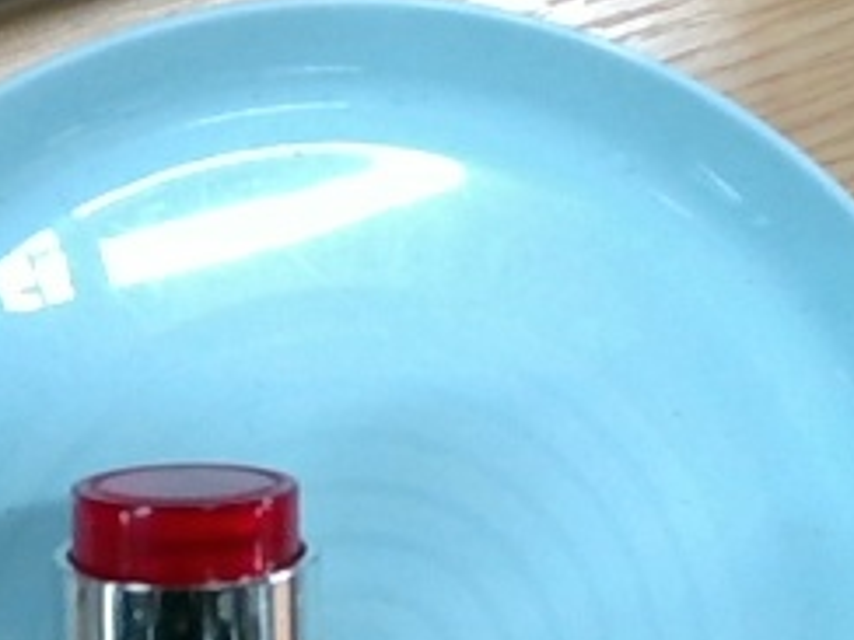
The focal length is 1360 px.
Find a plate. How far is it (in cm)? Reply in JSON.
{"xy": [638, 435], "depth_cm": 19.3}
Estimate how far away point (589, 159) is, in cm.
19.0
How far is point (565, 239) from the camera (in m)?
0.191
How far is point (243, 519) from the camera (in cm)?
12.7
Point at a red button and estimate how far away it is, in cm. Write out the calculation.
Location: (162, 522)
Edges: (75, 526), (295, 526)
Span in pixels = 295 - 75 = 220 px
True span: about 2.1 cm
Distance from the camera = focal length * true span / span in pixels = 1360 * 2.1 / 220 = 13.0 cm
